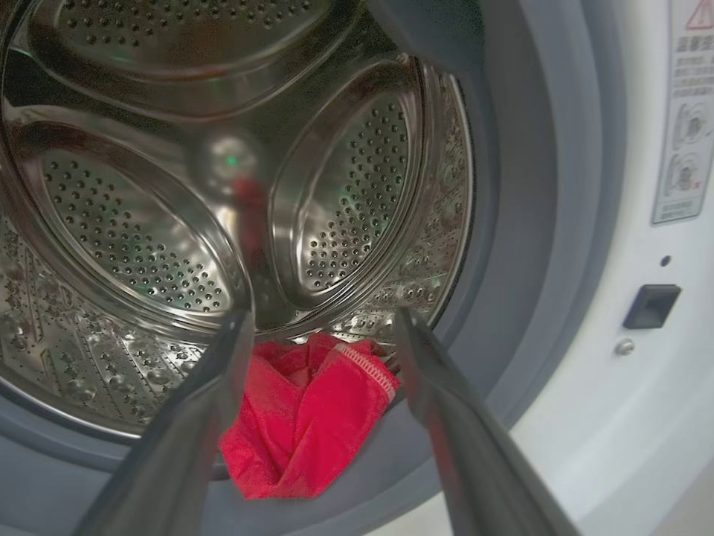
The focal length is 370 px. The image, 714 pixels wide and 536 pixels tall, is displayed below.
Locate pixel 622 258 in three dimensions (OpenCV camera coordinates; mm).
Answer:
(105, -4, 149)

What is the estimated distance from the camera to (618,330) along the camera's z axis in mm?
167

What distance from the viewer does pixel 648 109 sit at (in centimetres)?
12.2

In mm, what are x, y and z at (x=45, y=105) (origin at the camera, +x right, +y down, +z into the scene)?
(-322, -169, 329)

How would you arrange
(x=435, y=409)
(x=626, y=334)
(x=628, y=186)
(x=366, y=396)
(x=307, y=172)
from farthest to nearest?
(x=307, y=172), (x=366, y=396), (x=626, y=334), (x=628, y=186), (x=435, y=409)

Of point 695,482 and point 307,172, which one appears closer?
point 695,482

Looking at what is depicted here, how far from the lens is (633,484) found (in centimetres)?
19.6

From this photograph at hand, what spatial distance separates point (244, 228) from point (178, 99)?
6.82 inches

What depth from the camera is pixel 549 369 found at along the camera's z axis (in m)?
0.167

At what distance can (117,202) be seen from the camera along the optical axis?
0.409 metres

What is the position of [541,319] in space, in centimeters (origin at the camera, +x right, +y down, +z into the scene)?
(7.4, 2.1, 15.1)

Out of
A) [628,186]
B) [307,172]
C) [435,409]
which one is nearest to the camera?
[435,409]

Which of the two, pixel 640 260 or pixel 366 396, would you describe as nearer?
pixel 640 260

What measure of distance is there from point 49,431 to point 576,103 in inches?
11.88

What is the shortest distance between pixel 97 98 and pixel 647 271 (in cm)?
48.4

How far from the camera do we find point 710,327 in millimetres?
167

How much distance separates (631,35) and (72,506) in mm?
307

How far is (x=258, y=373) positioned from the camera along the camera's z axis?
0.262 metres

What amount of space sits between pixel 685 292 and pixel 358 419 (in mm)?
168

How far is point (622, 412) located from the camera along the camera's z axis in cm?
19.2

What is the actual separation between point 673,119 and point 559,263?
0.199ft

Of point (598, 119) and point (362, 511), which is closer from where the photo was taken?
point (598, 119)

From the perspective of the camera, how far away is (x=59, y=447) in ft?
0.625
